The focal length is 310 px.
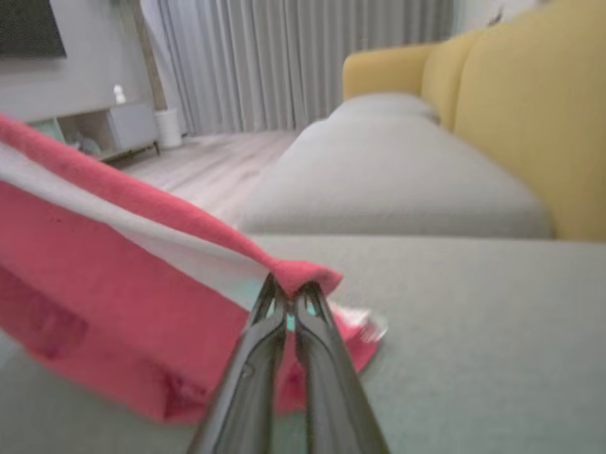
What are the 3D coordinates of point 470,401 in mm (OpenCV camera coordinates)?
(95, 98, 170)

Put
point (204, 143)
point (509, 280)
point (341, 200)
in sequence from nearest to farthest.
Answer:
point (509, 280), point (341, 200), point (204, 143)

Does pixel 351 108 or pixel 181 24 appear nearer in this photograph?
pixel 351 108

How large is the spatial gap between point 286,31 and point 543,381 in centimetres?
375.6

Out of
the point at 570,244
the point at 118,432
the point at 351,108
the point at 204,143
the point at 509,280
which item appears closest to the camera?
the point at 118,432

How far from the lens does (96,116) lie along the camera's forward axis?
241.0 centimetres

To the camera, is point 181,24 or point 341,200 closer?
point 341,200

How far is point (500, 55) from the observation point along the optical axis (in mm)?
896

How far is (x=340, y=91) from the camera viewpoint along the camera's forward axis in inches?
134.74

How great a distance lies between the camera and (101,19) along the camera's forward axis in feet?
8.85

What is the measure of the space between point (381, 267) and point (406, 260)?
0.03 metres

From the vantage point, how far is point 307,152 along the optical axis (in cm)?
86.4

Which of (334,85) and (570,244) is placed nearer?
(570,244)

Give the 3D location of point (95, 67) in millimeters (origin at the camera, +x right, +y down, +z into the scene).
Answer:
(-1779, -1372, 2637)

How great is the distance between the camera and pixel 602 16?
0.49 meters

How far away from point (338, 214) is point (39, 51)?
269.6cm

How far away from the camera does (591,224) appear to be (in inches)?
18.62

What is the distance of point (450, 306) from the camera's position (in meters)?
0.24

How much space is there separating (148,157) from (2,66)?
1.17 m

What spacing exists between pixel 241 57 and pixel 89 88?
1583mm

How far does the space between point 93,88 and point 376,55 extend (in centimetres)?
235.9

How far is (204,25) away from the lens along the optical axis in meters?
3.42

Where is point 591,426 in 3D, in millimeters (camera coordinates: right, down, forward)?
(151, 104, 154)
